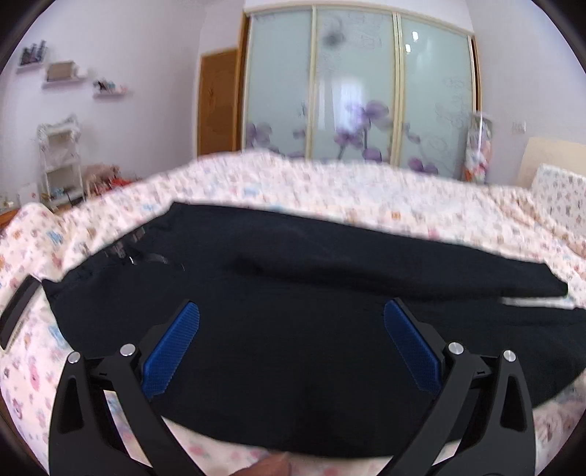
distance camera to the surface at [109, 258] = 11 inches.
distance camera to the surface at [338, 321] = 8 inches.
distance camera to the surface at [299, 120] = 78 inches.
